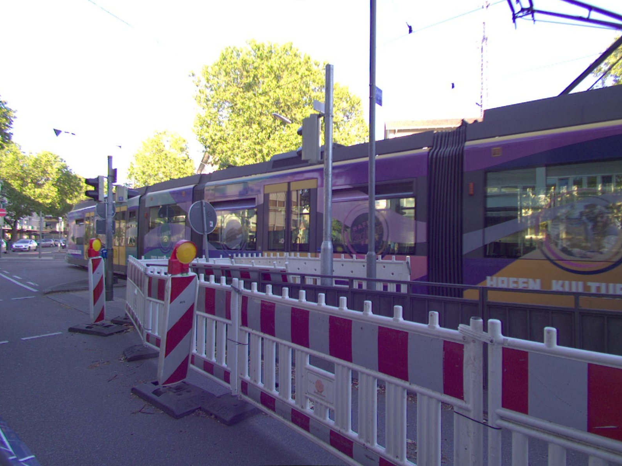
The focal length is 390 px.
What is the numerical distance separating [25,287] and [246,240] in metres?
7.79

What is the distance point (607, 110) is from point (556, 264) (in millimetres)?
2004

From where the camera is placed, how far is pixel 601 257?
4.87m

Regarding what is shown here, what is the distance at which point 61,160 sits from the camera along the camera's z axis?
72.5 meters

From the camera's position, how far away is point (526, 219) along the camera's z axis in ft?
17.6

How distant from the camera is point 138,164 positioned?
2295 inches

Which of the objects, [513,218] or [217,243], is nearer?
[513,218]

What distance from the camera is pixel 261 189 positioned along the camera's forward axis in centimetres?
869

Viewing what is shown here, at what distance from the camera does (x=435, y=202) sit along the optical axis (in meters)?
6.10

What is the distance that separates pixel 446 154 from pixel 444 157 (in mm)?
52

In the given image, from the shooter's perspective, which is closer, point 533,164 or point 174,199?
point 533,164

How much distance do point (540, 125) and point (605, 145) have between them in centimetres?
82

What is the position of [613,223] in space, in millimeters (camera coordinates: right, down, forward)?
(3688, -109, 4817)

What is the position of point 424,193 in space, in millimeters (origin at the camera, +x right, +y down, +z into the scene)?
(1832, -631, 6328)

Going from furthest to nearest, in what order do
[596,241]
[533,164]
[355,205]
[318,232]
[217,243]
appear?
[217,243] → [318,232] → [355,205] → [533,164] → [596,241]

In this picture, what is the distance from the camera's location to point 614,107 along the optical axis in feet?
16.4

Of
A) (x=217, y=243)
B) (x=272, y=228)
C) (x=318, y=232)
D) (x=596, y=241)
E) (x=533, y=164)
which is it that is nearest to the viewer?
(x=596, y=241)

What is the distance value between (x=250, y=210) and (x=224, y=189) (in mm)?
1146

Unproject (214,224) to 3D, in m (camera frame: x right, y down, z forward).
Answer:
(-1.81, -0.16, 7.18)

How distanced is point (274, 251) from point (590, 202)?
18.1 ft

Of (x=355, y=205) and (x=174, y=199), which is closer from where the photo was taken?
(x=355, y=205)

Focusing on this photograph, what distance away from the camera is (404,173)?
257 inches

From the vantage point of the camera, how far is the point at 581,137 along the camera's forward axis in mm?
5043
